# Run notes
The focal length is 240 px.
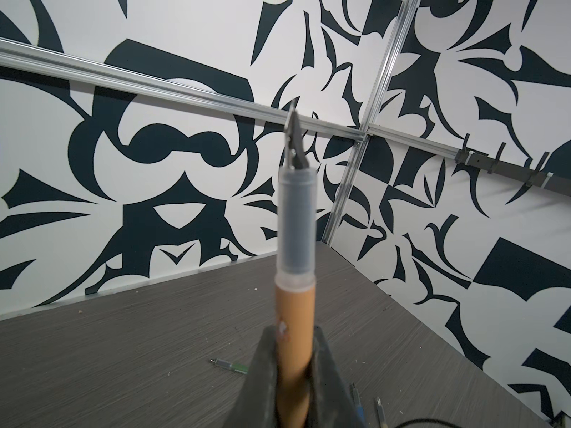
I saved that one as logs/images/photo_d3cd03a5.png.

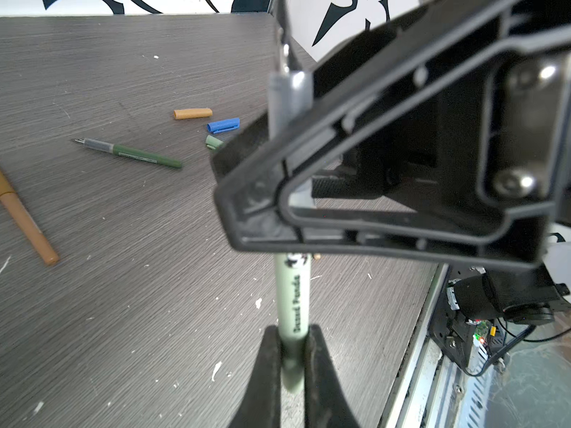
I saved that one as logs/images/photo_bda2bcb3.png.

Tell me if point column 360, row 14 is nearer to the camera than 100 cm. yes
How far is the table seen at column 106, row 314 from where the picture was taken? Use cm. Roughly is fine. 24
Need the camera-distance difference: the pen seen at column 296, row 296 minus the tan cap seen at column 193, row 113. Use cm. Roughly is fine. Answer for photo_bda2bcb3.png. -30
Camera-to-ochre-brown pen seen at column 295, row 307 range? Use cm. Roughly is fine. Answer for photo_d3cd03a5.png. 7
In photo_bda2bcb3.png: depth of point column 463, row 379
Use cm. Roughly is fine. 35
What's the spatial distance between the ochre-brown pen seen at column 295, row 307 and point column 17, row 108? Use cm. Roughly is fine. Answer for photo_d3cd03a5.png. 52
